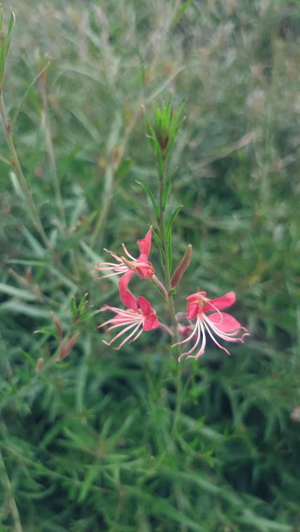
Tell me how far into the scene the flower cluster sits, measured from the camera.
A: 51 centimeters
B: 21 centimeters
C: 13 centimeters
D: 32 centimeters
C
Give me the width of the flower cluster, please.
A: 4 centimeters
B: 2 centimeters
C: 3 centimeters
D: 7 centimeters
A
